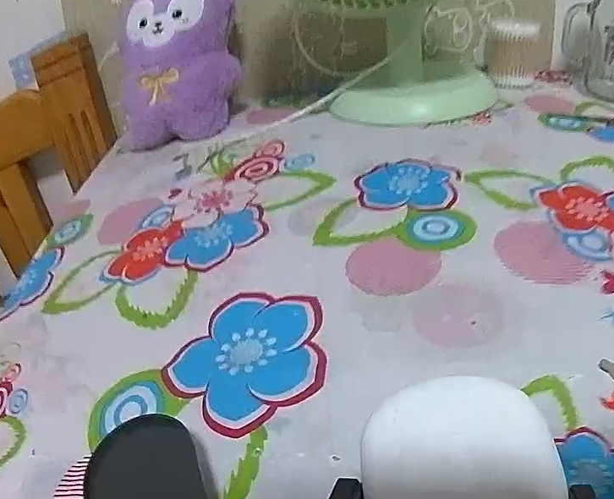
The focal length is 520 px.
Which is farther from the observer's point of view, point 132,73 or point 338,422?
point 132,73

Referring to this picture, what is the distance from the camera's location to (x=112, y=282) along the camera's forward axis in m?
0.339

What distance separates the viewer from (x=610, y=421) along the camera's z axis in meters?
0.174

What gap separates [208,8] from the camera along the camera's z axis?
19.55 inches

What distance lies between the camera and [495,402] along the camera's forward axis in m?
0.110

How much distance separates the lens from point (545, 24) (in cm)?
56.1

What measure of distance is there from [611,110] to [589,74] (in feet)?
0.176

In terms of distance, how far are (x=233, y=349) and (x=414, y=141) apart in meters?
0.256

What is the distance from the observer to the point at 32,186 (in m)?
0.653

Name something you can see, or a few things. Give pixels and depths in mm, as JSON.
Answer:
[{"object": "black oval disc", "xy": [146, 496], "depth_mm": 177}, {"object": "white rounded case", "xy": [465, 475], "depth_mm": 97}, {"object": "flowered tablecloth", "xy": [370, 276], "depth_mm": 281}]

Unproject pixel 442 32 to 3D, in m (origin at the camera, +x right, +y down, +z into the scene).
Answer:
(0.144, -0.268, 0.580)

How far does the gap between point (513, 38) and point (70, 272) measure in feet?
1.571

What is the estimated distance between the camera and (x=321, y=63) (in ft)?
1.990

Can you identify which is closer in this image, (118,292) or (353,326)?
(353,326)

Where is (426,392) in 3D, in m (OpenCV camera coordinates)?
(0.028, 0.034, 0.117)

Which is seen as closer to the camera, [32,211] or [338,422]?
[338,422]

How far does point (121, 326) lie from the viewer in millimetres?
296

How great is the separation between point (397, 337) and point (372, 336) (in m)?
0.012
